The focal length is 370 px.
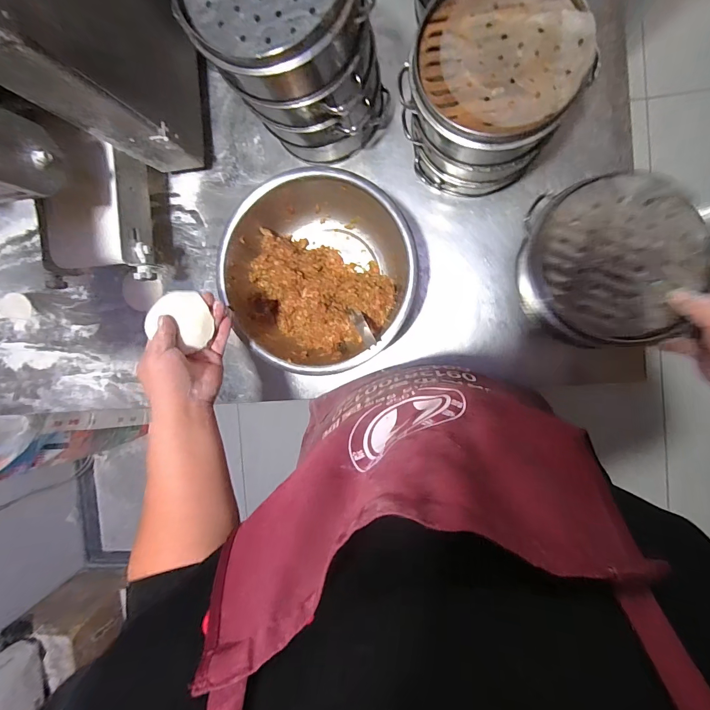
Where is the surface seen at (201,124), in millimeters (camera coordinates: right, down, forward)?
(-247, -377, 591)

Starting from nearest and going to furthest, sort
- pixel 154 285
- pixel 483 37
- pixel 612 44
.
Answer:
1. pixel 483 37
2. pixel 612 44
3. pixel 154 285

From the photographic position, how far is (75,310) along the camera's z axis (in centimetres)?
72.7

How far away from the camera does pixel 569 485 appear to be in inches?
9.02

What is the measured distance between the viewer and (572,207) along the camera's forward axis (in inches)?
15.26

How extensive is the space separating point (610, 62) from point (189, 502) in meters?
0.803

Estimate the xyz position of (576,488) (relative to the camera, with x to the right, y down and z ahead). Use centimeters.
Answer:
(14.0, 8.3, 22.7)

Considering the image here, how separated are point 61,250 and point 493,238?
0.683 m

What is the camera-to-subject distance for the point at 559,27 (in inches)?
13.69

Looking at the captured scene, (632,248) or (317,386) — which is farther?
(317,386)

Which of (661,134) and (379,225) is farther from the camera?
(661,134)

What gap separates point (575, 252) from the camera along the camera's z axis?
390 mm

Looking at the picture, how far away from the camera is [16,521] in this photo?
1.388m

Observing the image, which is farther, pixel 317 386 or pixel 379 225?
pixel 317 386

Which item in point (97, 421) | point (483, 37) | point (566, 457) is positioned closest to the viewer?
point (566, 457)

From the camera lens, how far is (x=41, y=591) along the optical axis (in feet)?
4.964

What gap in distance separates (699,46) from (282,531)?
2.071m

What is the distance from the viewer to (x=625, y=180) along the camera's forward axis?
0.379 meters

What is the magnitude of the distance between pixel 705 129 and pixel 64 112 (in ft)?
6.522

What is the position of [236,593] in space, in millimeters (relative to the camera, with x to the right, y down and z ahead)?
(-65, 132, 220)

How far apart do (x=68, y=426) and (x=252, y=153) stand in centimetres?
109.5

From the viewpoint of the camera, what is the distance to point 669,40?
1.283 m

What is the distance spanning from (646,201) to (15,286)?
40.50 inches
